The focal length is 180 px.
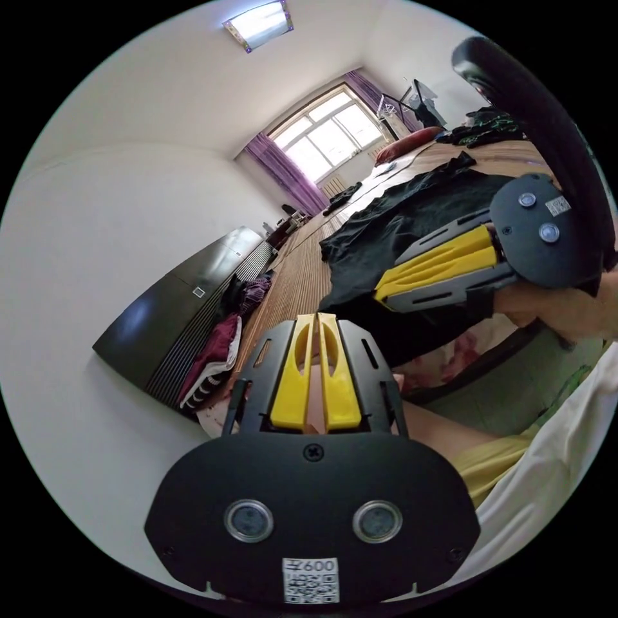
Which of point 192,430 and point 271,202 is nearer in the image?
point 192,430

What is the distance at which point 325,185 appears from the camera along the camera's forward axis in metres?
3.719

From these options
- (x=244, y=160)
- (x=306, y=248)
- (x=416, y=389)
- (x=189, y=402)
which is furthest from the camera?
(x=244, y=160)

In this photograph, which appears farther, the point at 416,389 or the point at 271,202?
the point at 271,202

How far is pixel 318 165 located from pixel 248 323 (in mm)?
4439

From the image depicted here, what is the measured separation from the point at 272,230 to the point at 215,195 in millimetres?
1008

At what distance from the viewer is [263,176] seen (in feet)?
11.629

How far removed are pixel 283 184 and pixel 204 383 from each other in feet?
14.753

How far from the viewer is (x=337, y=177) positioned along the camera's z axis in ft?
11.741

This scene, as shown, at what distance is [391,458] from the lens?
0.139 feet

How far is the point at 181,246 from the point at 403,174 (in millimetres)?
1707

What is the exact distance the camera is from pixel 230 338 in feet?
2.124

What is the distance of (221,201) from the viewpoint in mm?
2063

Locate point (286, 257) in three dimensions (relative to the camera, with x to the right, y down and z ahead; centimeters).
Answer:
(-18.0, -40.5, 124.4)

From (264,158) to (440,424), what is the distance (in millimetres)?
4990

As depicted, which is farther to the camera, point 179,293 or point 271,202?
point 271,202

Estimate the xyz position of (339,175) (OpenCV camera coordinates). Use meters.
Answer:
(0.666, -3.306, 3.544)

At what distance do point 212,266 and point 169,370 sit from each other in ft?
3.113

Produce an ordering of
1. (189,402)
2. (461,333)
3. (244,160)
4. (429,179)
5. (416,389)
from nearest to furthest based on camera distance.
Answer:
(461,333)
(416,389)
(429,179)
(189,402)
(244,160)

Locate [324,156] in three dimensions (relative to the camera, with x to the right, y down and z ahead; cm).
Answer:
(29.6, -370.2, 330.4)

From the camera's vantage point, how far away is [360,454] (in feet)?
0.146

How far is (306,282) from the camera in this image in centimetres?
66.9

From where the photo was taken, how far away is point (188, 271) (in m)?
1.179
